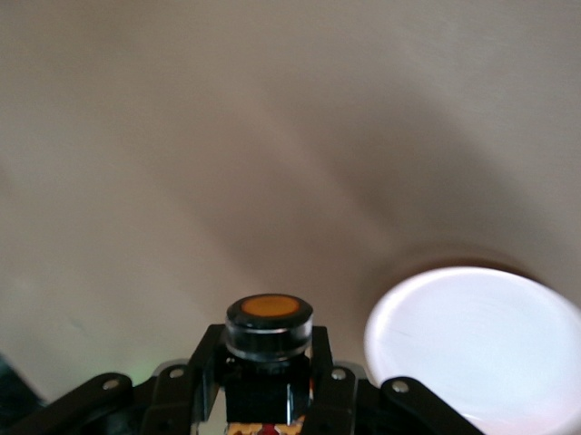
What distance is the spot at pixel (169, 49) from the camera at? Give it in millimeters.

Approximately 352 mm.

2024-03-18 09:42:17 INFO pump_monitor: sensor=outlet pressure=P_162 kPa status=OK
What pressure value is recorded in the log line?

P_162 kPa

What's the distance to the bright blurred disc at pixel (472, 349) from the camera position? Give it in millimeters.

Approximately 325 mm.

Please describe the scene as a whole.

A plain beige-grey surface with soft shadows fills most of the view, and a glowing white round shape appears at the lower right. Along the bottom edge is a black mechanical assembly with visible screws and a short cylinder topped by an orange circle. Much of the image is soft and out of focus.

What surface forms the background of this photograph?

A plain, pale surface, apparently a ceiling

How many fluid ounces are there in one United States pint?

16 fluid ounces

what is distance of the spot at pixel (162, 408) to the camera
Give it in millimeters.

Approximately 95 mm.

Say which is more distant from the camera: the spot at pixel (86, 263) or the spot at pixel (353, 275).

The spot at pixel (86, 263).

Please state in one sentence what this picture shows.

The picture shows a blurry view of a plain, pale surface with a bright white round light, and a black mechanical device with an orange-topped cylindrical part at the bottom edge.

